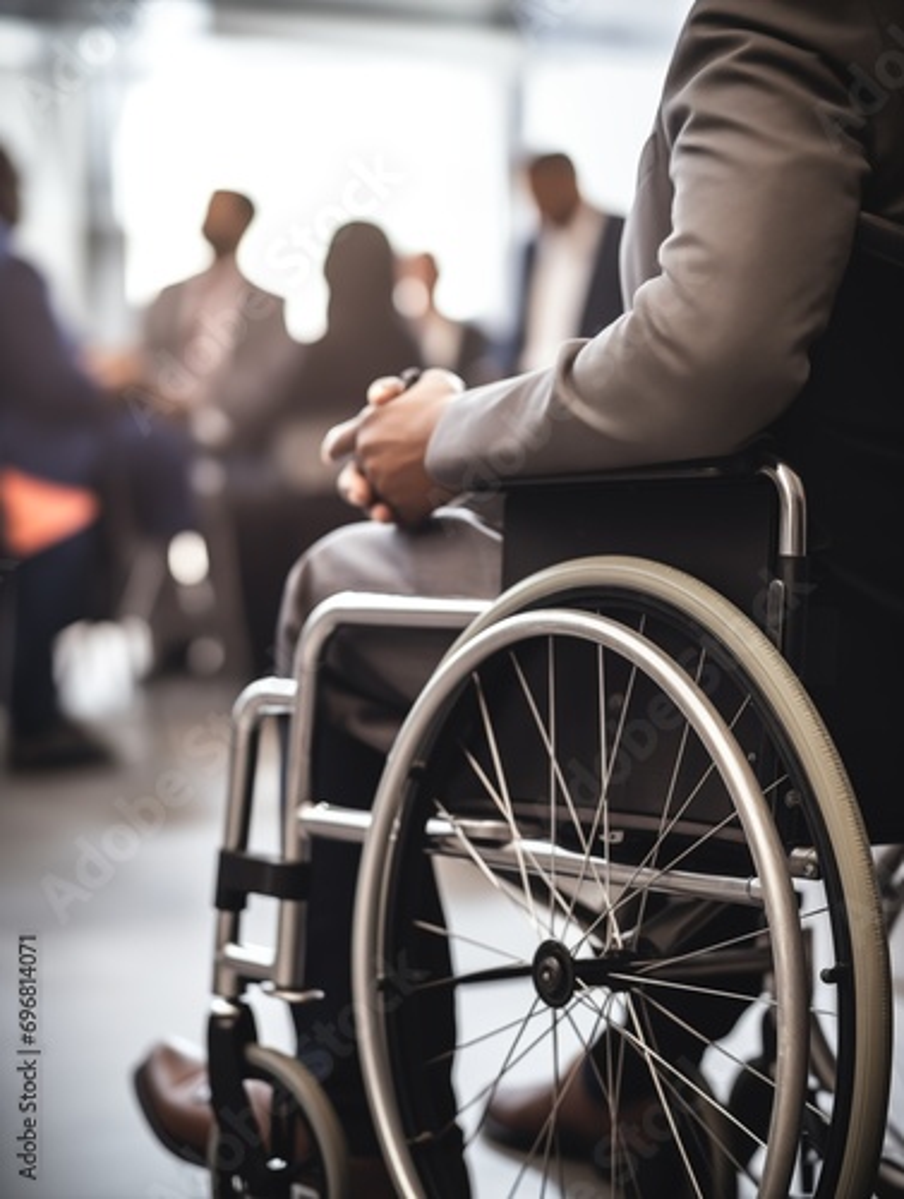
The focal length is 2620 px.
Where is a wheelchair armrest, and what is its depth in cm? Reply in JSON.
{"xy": [667, 521], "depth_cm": 203.9}
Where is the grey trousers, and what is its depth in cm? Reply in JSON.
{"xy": [387, 569], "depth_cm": 228.5}
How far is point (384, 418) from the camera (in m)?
2.272
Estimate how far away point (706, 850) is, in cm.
204.6
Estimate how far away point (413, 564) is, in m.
2.276
